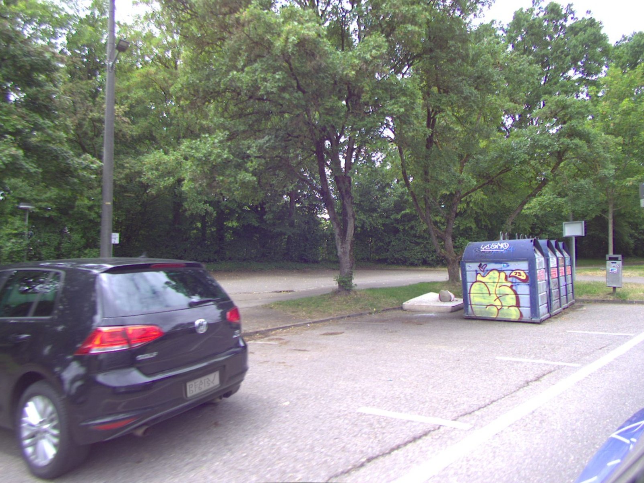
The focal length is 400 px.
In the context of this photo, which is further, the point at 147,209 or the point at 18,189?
the point at 147,209

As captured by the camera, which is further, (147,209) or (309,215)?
(309,215)

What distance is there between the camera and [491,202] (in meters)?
26.2

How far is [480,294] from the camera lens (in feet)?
29.1

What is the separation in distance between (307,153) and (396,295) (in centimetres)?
481

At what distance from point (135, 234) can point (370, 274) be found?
1451cm

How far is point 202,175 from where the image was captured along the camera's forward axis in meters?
9.00

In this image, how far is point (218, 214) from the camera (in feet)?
82.4

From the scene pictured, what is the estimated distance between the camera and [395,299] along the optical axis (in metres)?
11.5

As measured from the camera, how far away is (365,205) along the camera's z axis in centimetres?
2822

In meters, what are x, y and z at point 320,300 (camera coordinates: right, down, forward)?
(-0.05, 1.54, 10.88)

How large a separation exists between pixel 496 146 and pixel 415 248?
1356 cm

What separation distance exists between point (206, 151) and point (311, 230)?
21.1 meters

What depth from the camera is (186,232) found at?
26.2m

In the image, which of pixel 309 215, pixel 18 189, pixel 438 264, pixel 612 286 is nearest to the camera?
pixel 612 286

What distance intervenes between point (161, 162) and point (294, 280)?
8434mm

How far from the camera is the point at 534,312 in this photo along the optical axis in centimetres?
816

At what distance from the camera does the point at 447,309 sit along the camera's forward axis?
1019 centimetres

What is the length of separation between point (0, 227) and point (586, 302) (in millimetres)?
24158

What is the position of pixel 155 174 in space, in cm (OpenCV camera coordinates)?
(-800, -311, 1887)

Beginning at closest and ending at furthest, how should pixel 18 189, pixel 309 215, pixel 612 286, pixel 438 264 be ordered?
pixel 612 286
pixel 18 189
pixel 438 264
pixel 309 215

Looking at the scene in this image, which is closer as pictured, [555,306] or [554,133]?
[555,306]

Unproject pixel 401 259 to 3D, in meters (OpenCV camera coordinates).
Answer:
(5.52, 1.21, 27.97)
